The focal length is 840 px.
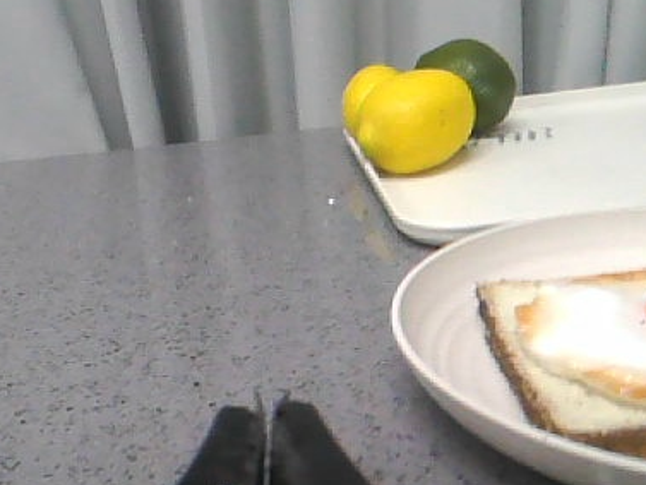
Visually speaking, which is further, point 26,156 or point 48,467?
point 26,156

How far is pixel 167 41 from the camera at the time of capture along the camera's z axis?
70.5 centimetres

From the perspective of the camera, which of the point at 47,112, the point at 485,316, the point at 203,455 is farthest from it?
the point at 47,112

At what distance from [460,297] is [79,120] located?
45.3 cm

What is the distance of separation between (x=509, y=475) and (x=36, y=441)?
0.16 m

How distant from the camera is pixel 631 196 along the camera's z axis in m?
0.48

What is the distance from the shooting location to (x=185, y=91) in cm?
72.3

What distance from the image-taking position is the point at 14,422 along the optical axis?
30.3 centimetres

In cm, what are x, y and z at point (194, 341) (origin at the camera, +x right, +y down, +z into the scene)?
(-5.5, 4.2, 35.4)

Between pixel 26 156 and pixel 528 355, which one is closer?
pixel 528 355

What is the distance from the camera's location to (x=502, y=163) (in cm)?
55.5

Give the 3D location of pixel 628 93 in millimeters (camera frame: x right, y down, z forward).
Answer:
(234, -114, 674)

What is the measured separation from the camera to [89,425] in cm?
29.7

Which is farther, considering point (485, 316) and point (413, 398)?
point (485, 316)

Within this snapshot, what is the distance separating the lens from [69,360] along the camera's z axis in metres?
0.35

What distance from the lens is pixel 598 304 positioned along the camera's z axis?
0.30 metres

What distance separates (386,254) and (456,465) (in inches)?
7.12

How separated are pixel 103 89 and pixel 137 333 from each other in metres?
0.40

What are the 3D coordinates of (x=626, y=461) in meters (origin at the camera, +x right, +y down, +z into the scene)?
(0.074, 0.054, 0.212)

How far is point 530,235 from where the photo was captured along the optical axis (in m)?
0.38

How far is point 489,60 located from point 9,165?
39.2cm

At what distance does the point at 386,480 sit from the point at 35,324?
0.20 m

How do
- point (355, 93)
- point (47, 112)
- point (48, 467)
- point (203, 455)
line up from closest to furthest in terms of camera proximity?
point (203, 455) < point (48, 467) < point (355, 93) < point (47, 112)
